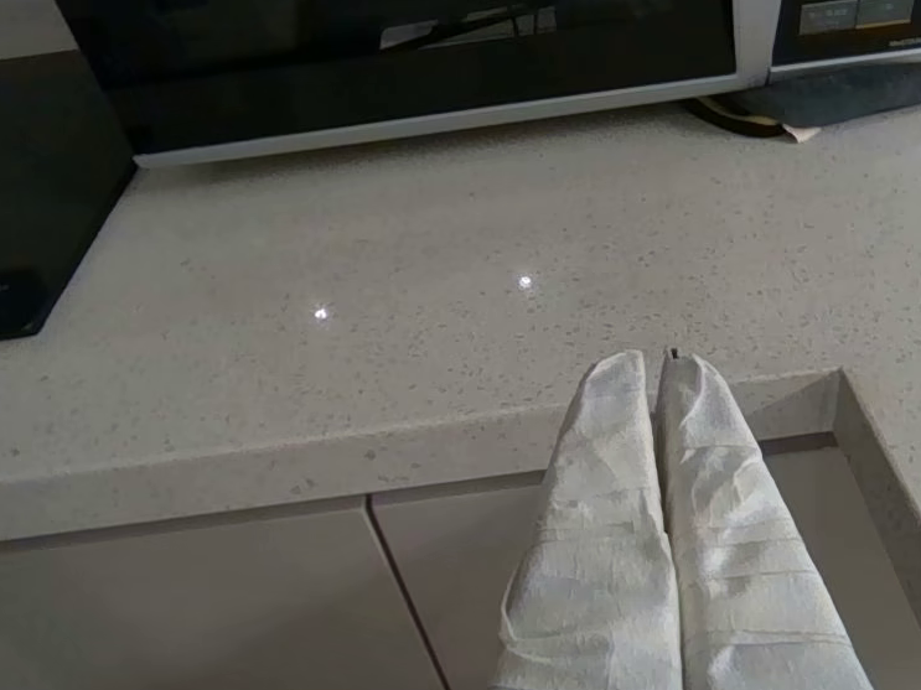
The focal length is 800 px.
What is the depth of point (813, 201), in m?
0.427
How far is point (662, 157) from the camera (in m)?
0.477
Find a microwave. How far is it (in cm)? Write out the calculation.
Location: (249, 63)
Edge pixels: (92, 71), (818, 71)
Size in pixels = 818 − 92 = 726 px
Actual size ≈ 41.0 cm
Distance from the camera = focal length × actual size ÷ size in pixels = 800 × 41.0 ÷ 726 = 45.2 cm
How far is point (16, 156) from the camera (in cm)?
53.6
